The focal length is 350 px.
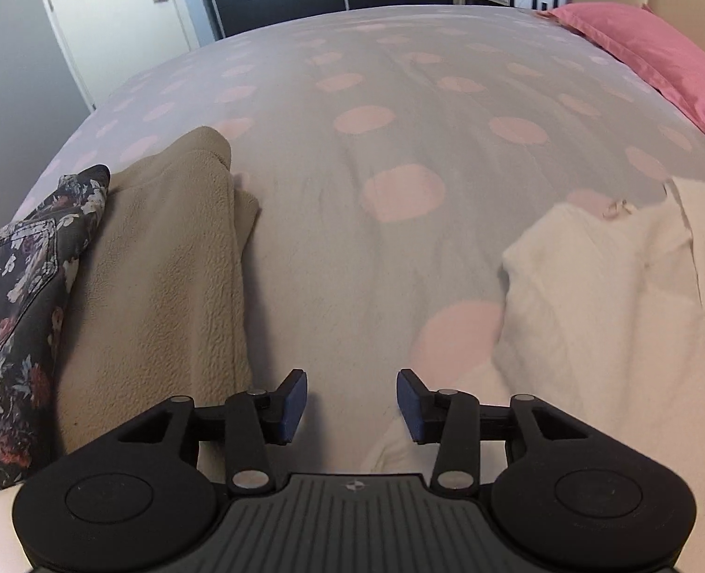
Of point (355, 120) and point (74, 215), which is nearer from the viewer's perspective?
point (74, 215)

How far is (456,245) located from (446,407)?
0.514 feet

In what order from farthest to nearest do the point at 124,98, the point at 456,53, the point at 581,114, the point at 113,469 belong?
the point at 124,98 → the point at 456,53 → the point at 581,114 → the point at 113,469

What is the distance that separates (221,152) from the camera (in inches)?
10.27

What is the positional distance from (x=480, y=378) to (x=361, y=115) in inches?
12.67

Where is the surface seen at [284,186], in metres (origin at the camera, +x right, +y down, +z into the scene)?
(-0.061, -0.090, 0.298)

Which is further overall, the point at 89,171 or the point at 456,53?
the point at 456,53

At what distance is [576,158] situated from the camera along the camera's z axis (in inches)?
11.57

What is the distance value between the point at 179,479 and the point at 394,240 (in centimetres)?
21.0

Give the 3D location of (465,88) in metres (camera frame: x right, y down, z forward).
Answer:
(0.154, -0.271, 0.405)

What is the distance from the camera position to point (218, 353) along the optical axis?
0.434 ft

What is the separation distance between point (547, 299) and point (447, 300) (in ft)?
0.21

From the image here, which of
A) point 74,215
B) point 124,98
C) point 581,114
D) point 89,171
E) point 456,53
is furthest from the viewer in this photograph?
point 124,98

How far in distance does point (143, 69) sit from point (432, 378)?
236.0 cm

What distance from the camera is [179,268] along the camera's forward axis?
16.0 cm

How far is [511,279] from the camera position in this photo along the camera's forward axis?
0.666 ft

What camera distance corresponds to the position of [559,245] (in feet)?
0.69

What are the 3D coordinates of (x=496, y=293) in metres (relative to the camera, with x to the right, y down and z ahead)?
(0.090, 0.004, 0.207)

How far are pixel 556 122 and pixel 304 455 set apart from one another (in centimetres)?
43.9

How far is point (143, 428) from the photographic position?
0.07m

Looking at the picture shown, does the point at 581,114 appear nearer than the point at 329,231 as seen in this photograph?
No

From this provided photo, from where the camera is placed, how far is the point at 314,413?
0.17m

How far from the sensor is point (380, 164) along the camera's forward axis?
302mm
